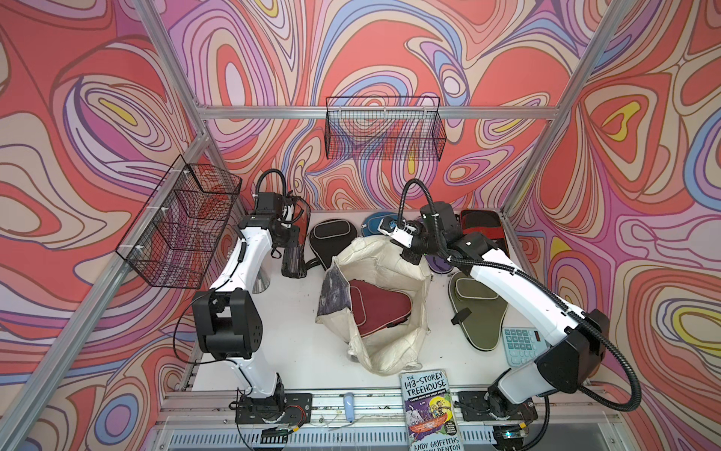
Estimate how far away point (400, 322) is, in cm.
88.8
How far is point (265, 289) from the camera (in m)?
0.974
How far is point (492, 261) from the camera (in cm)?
51.7
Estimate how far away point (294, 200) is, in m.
0.900
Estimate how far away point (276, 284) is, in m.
0.982
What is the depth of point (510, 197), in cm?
119.5
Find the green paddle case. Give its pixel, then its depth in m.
(477, 308), 0.919 m
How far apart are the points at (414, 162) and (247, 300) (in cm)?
84.4
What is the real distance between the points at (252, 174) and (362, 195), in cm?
45.7
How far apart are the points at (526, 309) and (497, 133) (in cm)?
74.8
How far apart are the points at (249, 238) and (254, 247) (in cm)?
3.3
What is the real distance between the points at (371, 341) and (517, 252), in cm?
69.8
